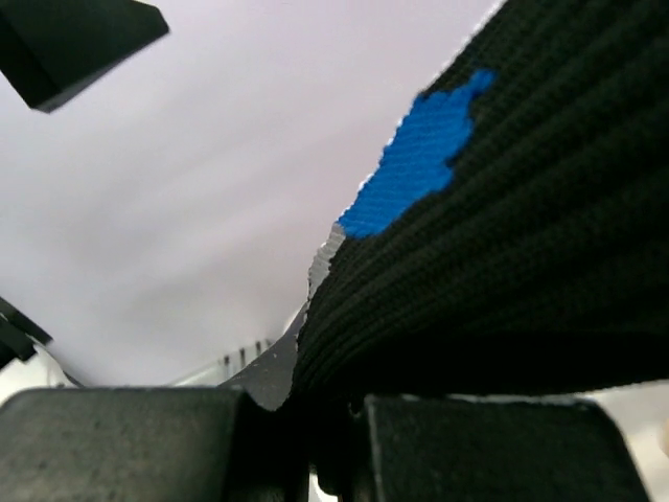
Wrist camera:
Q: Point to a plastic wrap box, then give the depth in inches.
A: Not found.
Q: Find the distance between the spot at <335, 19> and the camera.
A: 18.1in.
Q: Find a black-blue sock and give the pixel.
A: <502, 231>
